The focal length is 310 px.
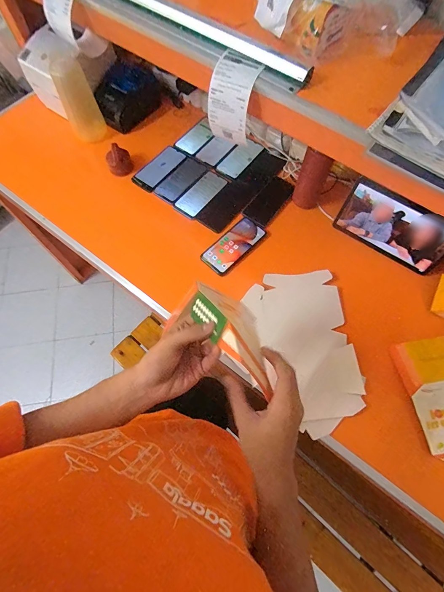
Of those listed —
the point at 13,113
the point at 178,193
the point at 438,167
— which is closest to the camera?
the point at 438,167

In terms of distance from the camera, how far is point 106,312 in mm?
1562

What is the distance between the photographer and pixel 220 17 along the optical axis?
2.559ft

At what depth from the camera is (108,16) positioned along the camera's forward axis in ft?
2.174

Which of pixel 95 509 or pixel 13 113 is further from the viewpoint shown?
pixel 13 113

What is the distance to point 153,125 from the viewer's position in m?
0.944

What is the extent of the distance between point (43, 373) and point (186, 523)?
146.1cm

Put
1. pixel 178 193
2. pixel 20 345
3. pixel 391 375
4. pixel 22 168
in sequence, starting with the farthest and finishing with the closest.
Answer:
pixel 20 345 > pixel 22 168 > pixel 178 193 > pixel 391 375

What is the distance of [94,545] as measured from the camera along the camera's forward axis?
21.1 cm

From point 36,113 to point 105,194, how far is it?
368 mm

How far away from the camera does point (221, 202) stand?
3.051 feet

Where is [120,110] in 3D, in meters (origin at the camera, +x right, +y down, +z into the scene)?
(-0.299, -0.544, 0.906)

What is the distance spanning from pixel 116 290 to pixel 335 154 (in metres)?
1.283

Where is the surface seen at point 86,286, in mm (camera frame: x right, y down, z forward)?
(-697, -47, 1592)

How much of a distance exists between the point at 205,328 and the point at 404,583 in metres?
1.080

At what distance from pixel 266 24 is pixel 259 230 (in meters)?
0.390

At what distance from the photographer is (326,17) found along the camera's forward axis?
1.539ft

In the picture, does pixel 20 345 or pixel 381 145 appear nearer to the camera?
pixel 381 145

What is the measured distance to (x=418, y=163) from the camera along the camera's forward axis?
0.438 metres

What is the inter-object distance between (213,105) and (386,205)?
16.19 inches

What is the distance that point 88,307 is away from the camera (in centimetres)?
156.3

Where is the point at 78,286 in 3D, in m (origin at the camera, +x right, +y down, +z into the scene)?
(-0.737, -0.046, 1.581)

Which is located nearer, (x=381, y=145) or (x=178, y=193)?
(x=381, y=145)
